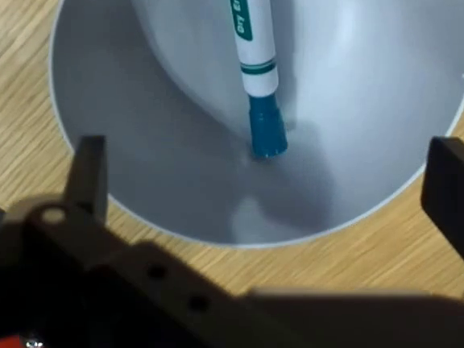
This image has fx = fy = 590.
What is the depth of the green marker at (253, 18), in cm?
25.1
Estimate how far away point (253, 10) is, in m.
0.262
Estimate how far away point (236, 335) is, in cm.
7.6
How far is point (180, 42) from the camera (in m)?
0.300
